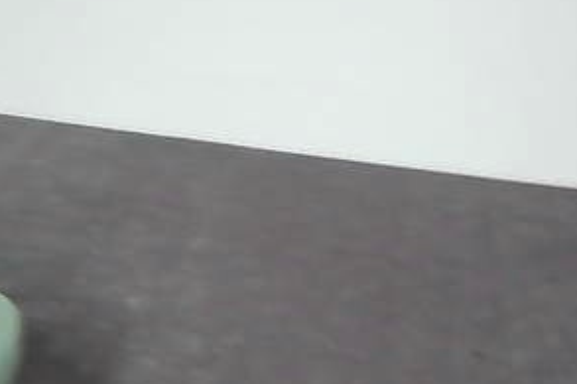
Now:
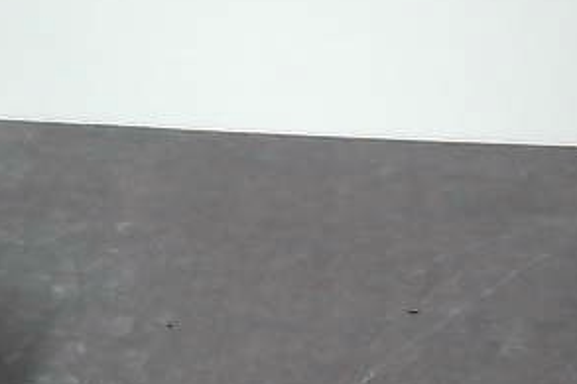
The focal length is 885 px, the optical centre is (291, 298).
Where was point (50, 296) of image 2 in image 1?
[124, 308]
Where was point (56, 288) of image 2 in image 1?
[130, 301]
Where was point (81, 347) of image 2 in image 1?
[152, 363]
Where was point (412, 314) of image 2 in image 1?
[476, 356]
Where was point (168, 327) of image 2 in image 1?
[236, 350]
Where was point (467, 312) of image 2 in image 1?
[532, 359]
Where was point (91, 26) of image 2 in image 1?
[179, 43]
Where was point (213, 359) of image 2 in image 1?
out of view
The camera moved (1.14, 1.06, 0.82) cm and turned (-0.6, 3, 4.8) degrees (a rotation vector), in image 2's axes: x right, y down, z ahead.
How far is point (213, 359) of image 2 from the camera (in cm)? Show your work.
In image 1: out of view, so can't triangulate
Depth by eye ≈ 41.6 cm
